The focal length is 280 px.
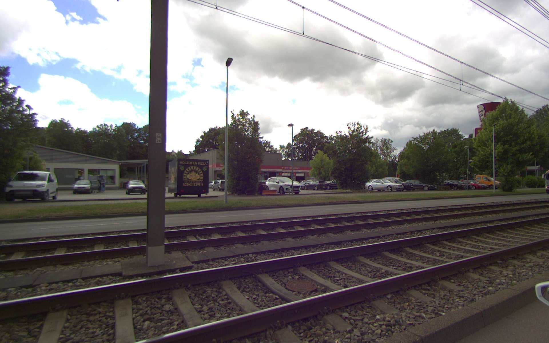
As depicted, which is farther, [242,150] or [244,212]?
[242,150]

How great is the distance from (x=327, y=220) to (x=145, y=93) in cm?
678

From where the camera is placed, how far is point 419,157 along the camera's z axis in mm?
39092

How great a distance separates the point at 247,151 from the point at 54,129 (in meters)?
79.0

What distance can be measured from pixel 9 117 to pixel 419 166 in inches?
1662

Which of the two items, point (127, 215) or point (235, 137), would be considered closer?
point (127, 215)

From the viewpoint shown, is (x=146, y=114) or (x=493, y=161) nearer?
(x=146, y=114)

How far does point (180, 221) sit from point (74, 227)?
9.85 feet

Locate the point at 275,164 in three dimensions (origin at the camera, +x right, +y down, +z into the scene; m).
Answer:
(-0.22, -2.09, 70.12)

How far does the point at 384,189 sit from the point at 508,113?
20.9 metres

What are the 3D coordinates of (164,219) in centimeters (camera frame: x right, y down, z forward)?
(-404, 160, 1014)

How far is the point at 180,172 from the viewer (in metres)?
20.1

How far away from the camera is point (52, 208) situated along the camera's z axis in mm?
12466

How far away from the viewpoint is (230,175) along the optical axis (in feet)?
78.8

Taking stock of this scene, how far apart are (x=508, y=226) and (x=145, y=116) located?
33.0 ft

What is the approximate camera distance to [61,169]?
39.6 meters

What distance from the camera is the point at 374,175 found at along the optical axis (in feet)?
177

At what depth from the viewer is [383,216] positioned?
10.6 meters

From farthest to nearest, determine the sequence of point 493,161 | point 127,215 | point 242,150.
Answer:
point 493,161 → point 242,150 → point 127,215

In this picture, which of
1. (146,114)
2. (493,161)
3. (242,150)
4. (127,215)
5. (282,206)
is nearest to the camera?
(146,114)

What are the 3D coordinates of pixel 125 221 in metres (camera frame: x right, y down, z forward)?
(-5.32, 1.62, 9.93)

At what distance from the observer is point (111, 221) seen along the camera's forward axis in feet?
31.9

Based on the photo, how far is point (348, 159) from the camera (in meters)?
30.0
